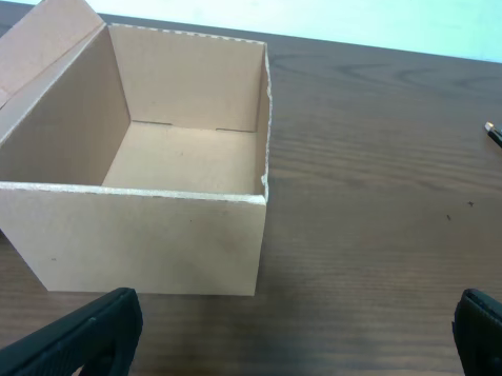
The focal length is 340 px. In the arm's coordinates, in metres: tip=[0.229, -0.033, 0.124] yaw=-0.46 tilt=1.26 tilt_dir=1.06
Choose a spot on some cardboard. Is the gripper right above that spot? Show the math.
Cardboard: pixel (111, 166)
Spot straight below the gripper: below the image
Error right in the image ~ -0.144 m
Error up in the image ~ 0.187 m
Image right, in the arm's axes = (cos(yaw), sin(yaw)) = (cos(-0.46), sin(-0.46)) = (0.896, -0.444)
Image up, in the arm's axes = (-sin(yaw), cos(yaw)) = (0.444, 0.896)
Move = error right * image right + error up * image up = -0.144 * (0.896, -0.444) + 0.187 * (0.444, 0.896) = (-0.046, 0.231) m
Goal = tip + move = (0.229, -0.033) + (-0.046, 0.231) = (0.183, 0.198) m
Distance to move = sqrt((-0.046)**2 + 0.231**2) = 0.236 m
Lined up (within 0.02 m)? 0.236 >= 0.02, so no
